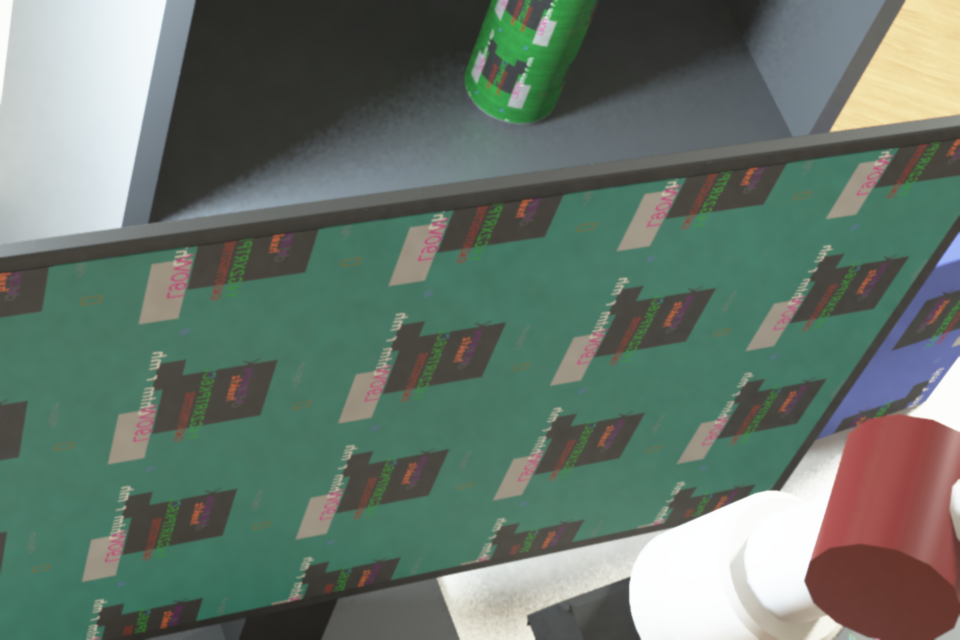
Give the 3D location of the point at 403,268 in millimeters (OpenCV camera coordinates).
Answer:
(-33, -22, 960)

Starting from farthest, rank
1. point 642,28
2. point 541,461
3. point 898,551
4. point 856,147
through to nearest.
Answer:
point 642,28, point 541,461, point 856,147, point 898,551

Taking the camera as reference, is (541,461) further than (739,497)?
No

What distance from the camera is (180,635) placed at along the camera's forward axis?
4.163 feet

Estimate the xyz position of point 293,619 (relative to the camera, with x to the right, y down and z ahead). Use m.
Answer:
(-0.106, 0.170, 1.252)

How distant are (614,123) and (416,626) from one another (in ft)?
1.05

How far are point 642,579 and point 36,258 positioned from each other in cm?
28.6

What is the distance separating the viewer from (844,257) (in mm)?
1096

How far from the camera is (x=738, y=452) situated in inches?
49.19

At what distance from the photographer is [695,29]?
51.01 inches

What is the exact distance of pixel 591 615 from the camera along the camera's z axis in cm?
93.2

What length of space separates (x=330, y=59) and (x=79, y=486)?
1.012 feet

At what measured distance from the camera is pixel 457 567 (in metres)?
1.25

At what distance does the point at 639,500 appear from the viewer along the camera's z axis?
1.26 meters

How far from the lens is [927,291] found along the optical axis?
4.429ft

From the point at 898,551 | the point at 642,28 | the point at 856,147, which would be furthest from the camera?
the point at 642,28

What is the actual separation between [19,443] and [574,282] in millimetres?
261

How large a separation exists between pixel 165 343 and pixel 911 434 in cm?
31.7

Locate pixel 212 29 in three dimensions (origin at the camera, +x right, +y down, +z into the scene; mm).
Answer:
(-145, -158, 1202)

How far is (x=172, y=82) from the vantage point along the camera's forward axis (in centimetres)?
102.4

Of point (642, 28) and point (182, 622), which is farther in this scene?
point (642, 28)

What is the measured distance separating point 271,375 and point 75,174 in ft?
0.81

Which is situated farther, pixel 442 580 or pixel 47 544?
pixel 442 580
